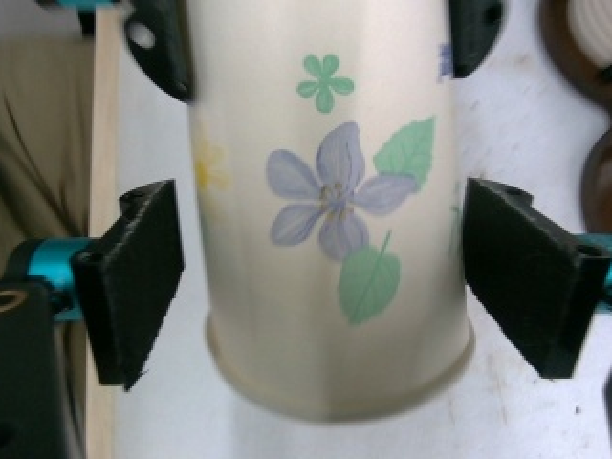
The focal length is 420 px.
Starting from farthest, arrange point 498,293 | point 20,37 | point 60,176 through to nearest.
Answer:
point 20,37, point 60,176, point 498,293

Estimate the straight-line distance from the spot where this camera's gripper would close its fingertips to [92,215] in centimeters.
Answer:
12.5

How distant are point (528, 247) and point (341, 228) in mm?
35

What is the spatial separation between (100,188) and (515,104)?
0.210 metres

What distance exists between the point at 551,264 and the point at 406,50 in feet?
0.149

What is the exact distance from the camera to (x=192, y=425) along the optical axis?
0.168 meters

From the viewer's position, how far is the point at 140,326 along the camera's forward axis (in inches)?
3.17

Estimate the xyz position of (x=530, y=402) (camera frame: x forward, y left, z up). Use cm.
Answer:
(18.3, -9.7, -7.5)

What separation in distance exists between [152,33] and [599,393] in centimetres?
22.1

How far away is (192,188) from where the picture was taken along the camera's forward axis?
0.192 metres

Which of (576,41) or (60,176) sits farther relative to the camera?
(60,176)

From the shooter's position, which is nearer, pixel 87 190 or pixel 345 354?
pixel 345 354

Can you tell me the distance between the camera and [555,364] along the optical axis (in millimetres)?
77

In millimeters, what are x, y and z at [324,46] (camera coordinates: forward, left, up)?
(68, -3, 30)

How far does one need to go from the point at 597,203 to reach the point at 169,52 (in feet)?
0.668

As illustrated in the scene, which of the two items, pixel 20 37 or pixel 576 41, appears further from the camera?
pixel 20 37

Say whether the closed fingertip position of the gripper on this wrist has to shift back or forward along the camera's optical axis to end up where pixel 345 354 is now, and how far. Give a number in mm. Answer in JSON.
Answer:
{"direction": "back", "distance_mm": 20}

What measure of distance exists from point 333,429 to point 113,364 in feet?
0.410

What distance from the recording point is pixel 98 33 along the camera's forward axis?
20.9 centimetres

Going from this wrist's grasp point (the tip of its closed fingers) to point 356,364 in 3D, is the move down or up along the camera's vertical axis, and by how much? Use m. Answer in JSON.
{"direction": "down", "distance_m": 0.024}

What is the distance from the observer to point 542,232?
2.97 inches

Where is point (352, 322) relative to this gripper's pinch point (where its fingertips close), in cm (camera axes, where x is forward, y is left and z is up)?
(-2.2, -0.7, -1.4)

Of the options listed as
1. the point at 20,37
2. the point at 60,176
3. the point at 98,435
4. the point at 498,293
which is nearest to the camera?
the point at 498,293

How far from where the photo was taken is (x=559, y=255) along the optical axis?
0.072m

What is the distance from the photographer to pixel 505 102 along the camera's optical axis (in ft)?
0.715

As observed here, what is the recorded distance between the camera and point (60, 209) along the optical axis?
291 mm

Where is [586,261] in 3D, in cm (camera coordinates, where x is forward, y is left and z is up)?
(6.8, -4.5, -0.5)
